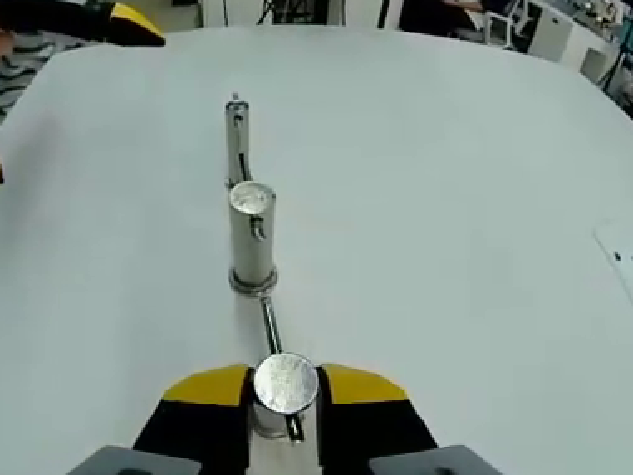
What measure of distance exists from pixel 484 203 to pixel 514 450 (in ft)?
0.612

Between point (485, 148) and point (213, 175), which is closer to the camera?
point (213, 175)

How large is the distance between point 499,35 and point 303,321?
2508mm

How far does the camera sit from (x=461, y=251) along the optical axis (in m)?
0.226

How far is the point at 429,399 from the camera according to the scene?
0.162m

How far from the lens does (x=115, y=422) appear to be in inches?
5.07

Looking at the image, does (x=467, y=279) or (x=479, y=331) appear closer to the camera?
(x=479, y=331)

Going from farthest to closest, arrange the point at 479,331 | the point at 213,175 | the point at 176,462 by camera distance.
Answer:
the point at 213,175 > the point at 479,331 > the point at 176,462

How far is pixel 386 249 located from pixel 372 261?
13 mm

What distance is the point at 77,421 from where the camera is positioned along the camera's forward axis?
123mm

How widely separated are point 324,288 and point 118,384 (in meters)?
0.121

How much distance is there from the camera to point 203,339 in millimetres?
165

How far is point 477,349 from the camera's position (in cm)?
18.3

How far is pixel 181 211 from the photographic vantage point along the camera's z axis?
0.703 ft

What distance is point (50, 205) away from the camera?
0.653 ft

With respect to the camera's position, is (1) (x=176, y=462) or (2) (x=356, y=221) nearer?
(1) (x=176, y=462)

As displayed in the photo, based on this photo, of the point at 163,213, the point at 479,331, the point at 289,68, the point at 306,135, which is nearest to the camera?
the point at 479,331

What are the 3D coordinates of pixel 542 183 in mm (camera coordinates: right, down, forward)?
(229, -48, 298)

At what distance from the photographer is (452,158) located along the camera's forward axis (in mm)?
294

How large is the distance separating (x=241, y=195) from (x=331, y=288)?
0.263ft

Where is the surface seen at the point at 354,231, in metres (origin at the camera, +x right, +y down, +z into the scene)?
(0.024, -0.004, 0.224)

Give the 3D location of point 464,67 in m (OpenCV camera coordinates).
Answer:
(0.235, -0.251, 0.461)

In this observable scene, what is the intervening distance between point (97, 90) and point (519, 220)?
16.80 inches
